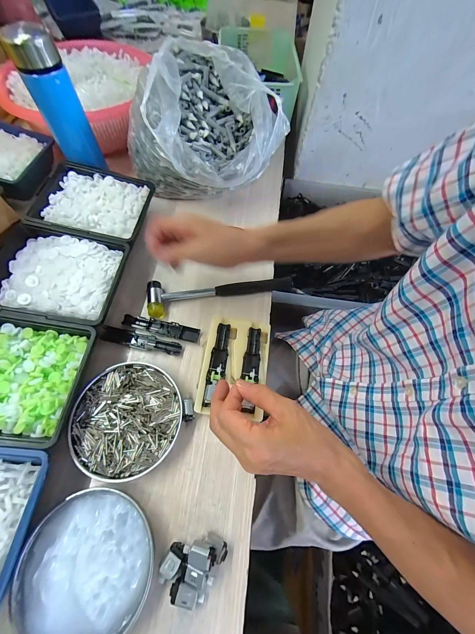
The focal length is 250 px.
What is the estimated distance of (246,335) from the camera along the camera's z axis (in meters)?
0.376

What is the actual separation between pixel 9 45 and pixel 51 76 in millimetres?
48

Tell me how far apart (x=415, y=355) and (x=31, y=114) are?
770 millimetres

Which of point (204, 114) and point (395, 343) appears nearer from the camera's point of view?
point (395, 343)

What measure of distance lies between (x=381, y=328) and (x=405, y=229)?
12.1 centimetres

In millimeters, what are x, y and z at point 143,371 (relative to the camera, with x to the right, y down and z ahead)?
(-128, 74, 345)

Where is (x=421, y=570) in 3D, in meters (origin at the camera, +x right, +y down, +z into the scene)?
(0.153, 0.210, 0.210)

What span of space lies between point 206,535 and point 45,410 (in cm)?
23.1

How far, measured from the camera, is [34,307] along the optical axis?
337 millimetres

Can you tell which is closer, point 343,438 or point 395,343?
point 395,343

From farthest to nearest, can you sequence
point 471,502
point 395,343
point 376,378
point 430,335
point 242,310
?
point 242,310 > point 376,378 > point 395,343 > point 430,335 > point 471,502

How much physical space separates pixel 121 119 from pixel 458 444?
725mm

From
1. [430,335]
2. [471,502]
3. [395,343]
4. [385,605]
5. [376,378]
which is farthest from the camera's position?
[385,605]

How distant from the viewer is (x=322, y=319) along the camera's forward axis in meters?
0.520

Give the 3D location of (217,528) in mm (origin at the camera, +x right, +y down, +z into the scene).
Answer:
(-23, 241, 288)

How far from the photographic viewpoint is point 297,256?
352 mm

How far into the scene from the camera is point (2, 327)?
0.317 m

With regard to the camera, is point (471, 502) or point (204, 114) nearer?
point (471, 502)

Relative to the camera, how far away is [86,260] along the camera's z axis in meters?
0.378

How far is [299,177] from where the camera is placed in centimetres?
66.3

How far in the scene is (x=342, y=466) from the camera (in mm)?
224

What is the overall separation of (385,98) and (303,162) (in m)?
0.188

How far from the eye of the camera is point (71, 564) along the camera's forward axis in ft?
0.828
